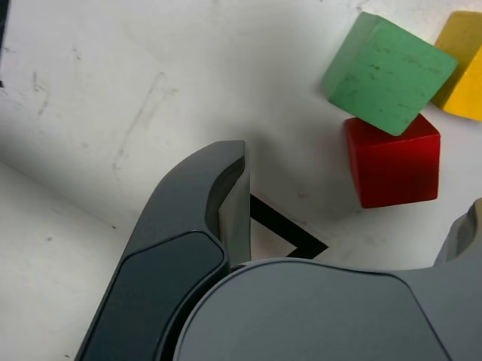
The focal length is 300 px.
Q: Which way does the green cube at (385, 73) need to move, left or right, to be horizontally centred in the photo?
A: left
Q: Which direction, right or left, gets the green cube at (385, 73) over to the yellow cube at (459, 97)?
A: right
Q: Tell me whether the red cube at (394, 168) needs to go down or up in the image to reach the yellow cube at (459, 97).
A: up
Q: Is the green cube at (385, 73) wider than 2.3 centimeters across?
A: Yes.
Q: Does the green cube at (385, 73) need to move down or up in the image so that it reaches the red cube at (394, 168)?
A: down
